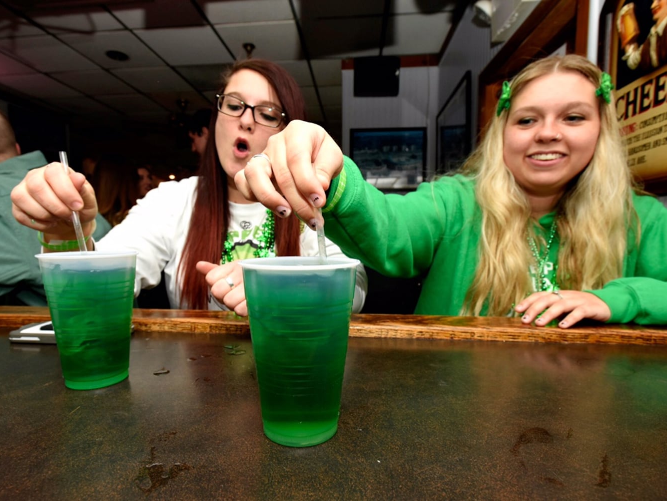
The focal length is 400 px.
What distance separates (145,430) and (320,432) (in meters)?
0.18

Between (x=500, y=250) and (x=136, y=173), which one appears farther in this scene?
(x=136, y=173)

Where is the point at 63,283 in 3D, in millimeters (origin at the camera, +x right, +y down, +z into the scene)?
(-328, 40, 502)

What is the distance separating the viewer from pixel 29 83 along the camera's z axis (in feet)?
16.6

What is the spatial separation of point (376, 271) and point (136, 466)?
928mm

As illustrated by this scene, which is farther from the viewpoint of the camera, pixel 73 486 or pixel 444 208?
pixel 444 208

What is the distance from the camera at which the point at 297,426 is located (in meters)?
0.39

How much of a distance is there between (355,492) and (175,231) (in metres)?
1.18

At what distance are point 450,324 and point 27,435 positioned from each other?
0.63m

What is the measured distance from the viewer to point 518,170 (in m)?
1.19

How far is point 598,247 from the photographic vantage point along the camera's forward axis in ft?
3.59

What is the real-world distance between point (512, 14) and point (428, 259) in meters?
1.54

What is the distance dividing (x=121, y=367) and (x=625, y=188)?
4.39 feet

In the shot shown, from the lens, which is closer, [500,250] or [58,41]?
[500,250]

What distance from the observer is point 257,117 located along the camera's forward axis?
1.35 metres

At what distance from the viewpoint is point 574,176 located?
1.18 meters

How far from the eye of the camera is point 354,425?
0.42 meters

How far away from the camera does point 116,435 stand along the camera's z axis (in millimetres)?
407

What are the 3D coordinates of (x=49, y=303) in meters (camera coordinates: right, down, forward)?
(-0.36, 0.07, 0.52)

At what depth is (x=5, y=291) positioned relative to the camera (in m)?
1.27

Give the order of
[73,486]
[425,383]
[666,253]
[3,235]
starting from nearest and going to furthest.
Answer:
[73,486] → [425,383] → [666,253] → [3,235]

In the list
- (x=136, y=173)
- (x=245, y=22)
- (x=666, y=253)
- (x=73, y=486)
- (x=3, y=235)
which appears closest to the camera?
(x=73, y=486)

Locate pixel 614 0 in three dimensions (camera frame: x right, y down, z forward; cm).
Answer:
(101, -90, 140)
